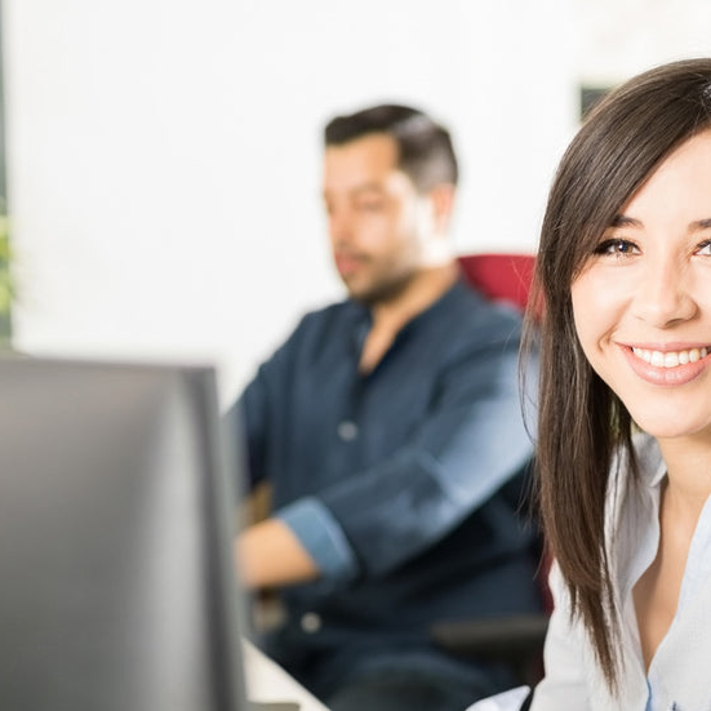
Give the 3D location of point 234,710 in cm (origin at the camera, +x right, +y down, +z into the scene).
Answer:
(-4, 11, 50)

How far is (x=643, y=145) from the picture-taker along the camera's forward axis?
112 centimetres

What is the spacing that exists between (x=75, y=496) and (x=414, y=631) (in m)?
1.94

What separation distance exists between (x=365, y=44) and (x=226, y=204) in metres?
0.51

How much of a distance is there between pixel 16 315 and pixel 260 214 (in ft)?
2.02

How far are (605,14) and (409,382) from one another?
1917mm

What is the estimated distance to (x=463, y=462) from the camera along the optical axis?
2381mm

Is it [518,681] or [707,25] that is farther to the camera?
[707,25]

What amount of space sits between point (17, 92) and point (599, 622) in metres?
2.96

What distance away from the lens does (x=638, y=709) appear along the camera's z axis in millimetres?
1157

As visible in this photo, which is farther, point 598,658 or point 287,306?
point 287,306

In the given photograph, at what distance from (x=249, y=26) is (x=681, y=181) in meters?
2.96

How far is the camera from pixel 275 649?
8.12 feet

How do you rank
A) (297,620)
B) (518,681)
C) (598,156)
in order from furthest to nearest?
(297,620) > (518,681) > (598,156)

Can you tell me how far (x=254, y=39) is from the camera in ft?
13.0

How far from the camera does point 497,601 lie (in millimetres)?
2471

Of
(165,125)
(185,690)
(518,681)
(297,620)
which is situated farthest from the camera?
(165,125)

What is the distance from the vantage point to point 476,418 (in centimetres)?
242

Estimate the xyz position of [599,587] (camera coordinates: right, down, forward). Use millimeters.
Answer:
(184, 175, 1227)

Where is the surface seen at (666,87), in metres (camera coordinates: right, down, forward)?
(0.21, -0.18, 1.14)

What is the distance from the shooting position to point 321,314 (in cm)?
275

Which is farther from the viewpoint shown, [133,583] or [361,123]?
[361,123]

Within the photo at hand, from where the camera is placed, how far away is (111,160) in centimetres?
393
